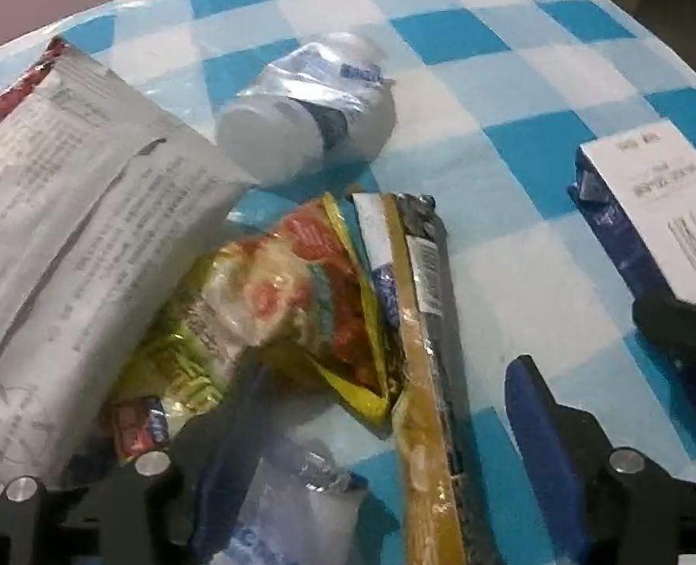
1. quick q: the surface at (194, 179) farther from cam than the surface at (275, 140)?
Nope.
2. quick q: the surface at (44, 266) farther from cam than the surface at (543, 367)?
Nope.
3. how far between the surface at (275, 140) and the surface at (44, 266)
Roughly is fine.
96 mm.
4. Need depth of the surface at (371, 403) from the camera. Roughly is fine.
139 mm.
5. How far is the surface at (371, 403) from the surface at (335, 379)? Roughly is fine.
13 mm.
6. The surface at (323, 257) is how far from the camera? Roughly is fine.
146 mm.
7. depth of the surface at (335, 379)
Roughly is fine.
140 mm.
